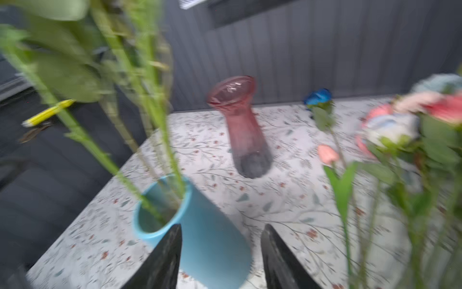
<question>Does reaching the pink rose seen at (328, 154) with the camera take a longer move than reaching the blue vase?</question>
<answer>Yes</answer>
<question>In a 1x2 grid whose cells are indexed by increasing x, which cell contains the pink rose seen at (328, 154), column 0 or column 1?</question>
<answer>Column 1</answer>
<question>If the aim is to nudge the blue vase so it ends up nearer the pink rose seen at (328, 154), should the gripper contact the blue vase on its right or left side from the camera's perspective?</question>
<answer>Left</answer>
